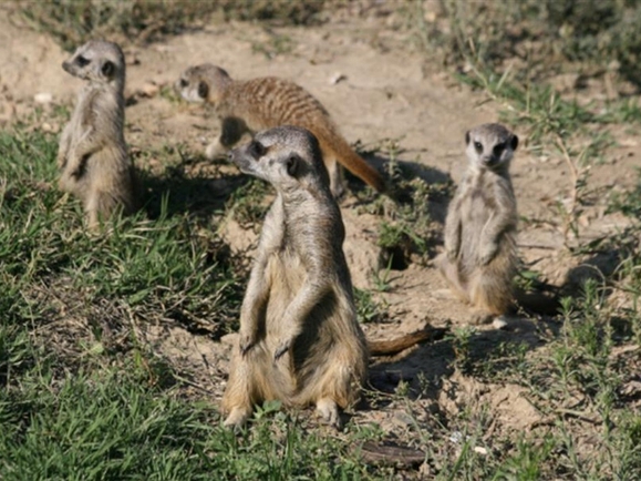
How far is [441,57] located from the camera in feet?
50.4

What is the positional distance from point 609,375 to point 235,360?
167 centimetres

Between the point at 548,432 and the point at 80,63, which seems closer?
the point at 548,432

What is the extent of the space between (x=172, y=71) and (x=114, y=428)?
710 cm

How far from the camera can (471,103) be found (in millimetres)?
14831

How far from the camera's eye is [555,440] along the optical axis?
25.5 ft

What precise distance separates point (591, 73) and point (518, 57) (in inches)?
21.0

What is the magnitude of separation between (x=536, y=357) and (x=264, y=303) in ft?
5.25

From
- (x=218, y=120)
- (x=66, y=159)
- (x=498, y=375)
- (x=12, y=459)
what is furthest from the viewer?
(x=218, y=120)

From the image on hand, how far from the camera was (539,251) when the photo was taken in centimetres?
1212

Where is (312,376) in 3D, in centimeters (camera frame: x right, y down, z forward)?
(-3, 52, 852)

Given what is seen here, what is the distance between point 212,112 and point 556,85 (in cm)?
274

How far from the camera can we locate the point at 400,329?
10329mm

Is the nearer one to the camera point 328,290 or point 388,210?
point 328,290

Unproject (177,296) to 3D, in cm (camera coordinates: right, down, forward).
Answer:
(-62, 24, 972)

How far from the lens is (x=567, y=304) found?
9378 mm

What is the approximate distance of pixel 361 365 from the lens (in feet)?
27.7

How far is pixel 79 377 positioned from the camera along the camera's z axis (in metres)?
8.37

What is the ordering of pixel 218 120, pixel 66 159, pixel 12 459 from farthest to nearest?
pixel 218 120, pixel 66 159, pixel 12 459

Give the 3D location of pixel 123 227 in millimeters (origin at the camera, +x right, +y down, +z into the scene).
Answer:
(-942, -61, 10708)

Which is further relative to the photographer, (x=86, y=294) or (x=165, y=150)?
(x=165, y=150)

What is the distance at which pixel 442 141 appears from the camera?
1376cm

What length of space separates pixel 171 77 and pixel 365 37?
2168 millimetres
